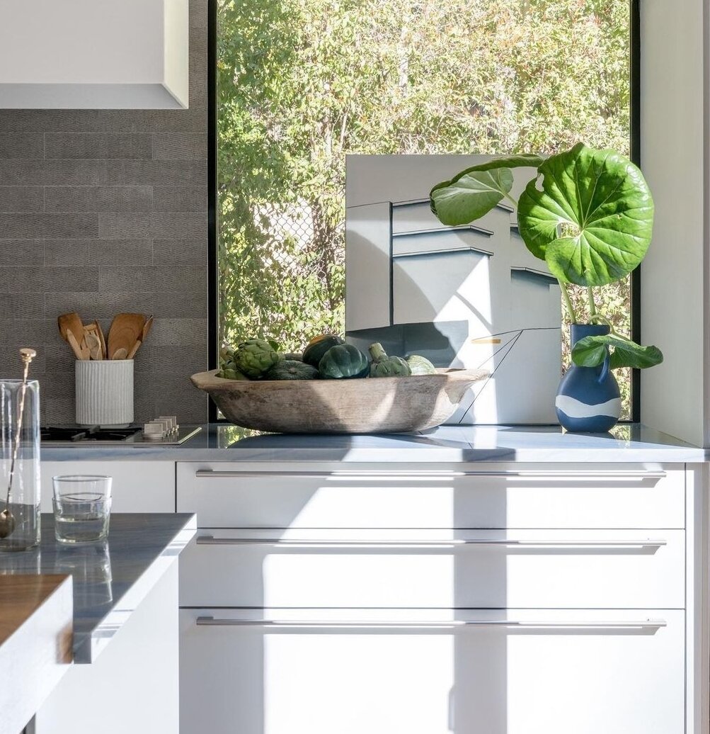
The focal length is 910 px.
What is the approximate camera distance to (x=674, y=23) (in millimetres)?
2662

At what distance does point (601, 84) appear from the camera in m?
3.04

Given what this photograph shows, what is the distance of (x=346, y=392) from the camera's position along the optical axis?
247cm

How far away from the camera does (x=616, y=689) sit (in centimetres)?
234

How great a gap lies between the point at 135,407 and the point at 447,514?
1203 millimetres

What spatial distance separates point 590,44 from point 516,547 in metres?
1.74

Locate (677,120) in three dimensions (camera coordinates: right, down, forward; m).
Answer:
(0.93, -0.71, 2.63)

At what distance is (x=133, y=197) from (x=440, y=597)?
1.64 metres

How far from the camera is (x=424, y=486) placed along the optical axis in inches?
91.5

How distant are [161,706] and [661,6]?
2.50 meters

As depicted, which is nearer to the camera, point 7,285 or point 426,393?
point 426,393

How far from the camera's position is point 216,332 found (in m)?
3.06

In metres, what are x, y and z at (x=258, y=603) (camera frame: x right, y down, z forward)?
(-0.25, 0.61, 2.33)

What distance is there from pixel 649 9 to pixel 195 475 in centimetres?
208

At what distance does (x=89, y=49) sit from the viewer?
223cm

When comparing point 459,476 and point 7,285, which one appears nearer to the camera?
point 459,476

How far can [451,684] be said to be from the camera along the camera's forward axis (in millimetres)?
2332

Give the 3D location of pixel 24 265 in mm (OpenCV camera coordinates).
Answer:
(-1092, -336, 2996)

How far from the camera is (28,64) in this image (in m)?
2.24

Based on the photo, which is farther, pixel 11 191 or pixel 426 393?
pixel 11 191

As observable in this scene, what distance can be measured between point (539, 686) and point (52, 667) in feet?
5.85
